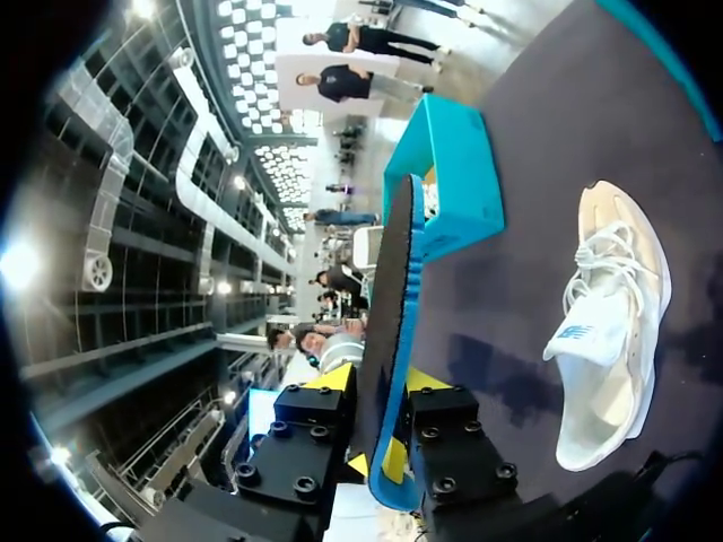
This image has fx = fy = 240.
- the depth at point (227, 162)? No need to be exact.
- 16 ft
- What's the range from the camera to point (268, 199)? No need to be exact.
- 23 ft
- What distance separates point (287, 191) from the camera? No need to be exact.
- 23 ft
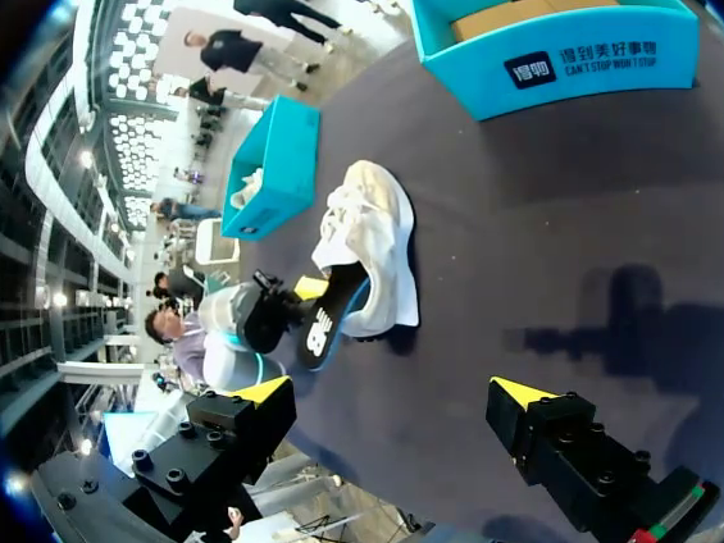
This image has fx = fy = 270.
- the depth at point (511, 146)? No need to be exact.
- 1 ft
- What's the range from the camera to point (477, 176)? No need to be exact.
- 1 ft
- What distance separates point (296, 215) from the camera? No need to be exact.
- 2 ft
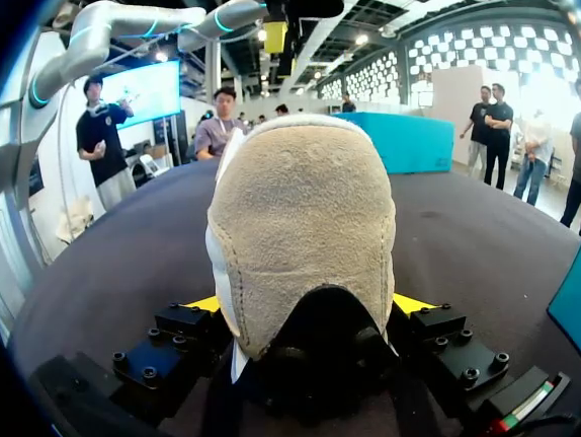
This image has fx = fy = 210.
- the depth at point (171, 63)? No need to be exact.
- 5 ft
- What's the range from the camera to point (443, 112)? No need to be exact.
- 12 ft
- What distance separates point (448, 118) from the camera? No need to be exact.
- 12 ft
